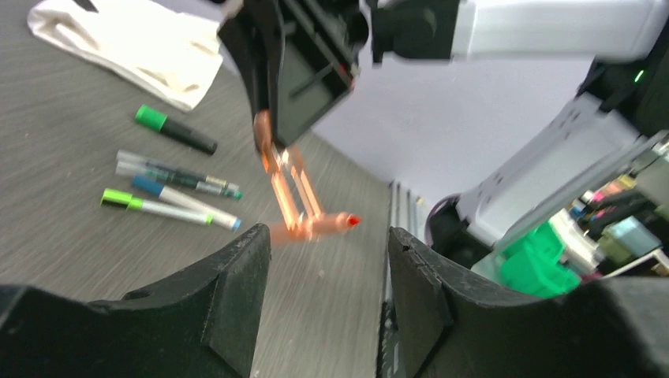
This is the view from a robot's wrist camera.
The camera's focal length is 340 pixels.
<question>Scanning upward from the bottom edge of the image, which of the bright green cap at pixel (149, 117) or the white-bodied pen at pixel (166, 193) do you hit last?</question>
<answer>the bright green cap</answer>
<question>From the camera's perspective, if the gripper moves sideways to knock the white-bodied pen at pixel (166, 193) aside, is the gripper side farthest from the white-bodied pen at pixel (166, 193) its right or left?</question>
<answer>right</answer>
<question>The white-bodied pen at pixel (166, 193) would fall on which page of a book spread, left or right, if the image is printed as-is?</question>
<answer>left</answer>
